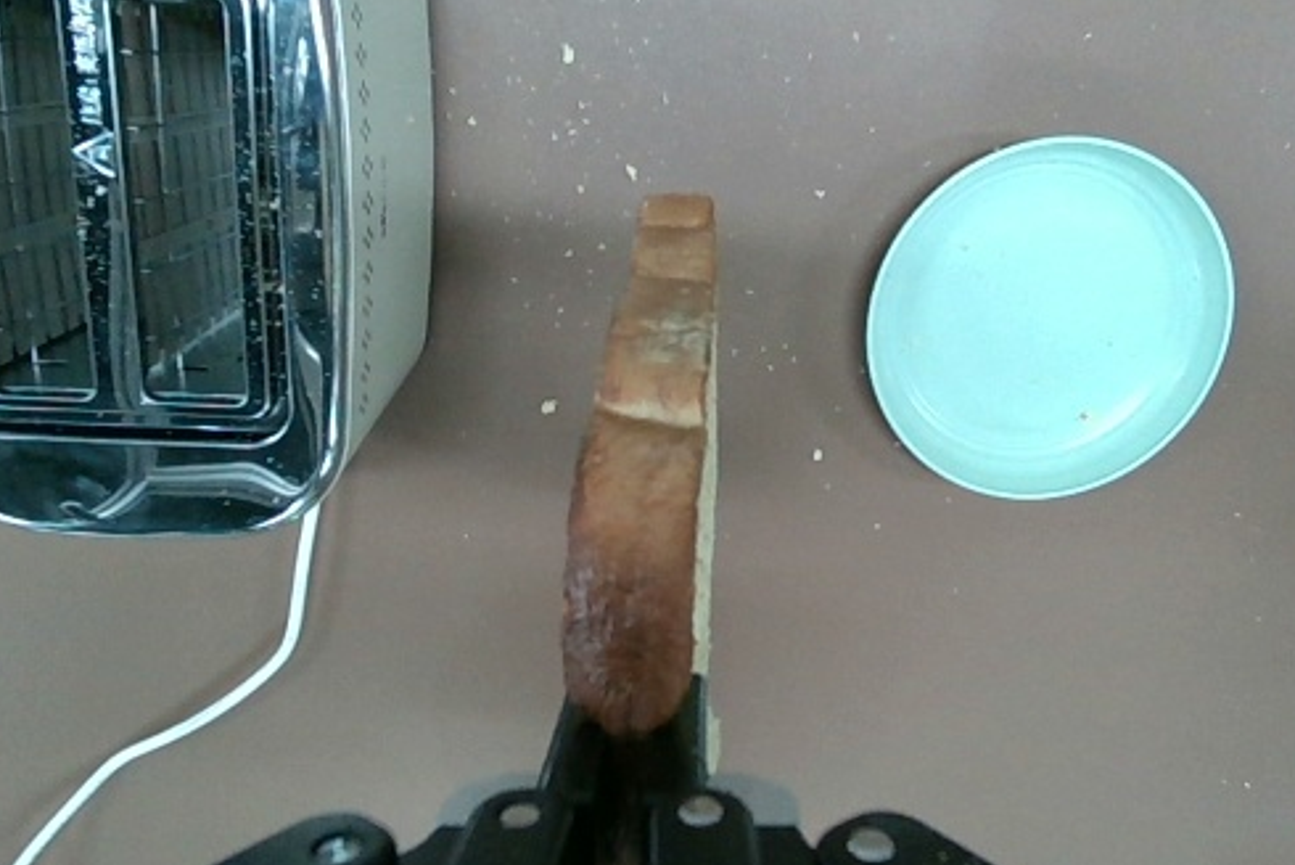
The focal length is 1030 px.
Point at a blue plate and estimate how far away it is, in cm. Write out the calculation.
Position in the image: (1055, 292)
Edge pixels: (915, 453), (1186, 181)
Apparent size = √((1186 − 915)² + (453 − 181)²) = 384 px
Actual size ≈ 19.9 cm
Distance = focal length × actual size / apparent size = 1030 × 19.9 / 384 = 53.4 cm
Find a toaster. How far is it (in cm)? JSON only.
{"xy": [141, 43], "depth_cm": 34.0}
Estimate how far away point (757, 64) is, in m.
0.513
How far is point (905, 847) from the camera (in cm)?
10.8
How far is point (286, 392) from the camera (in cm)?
35.9
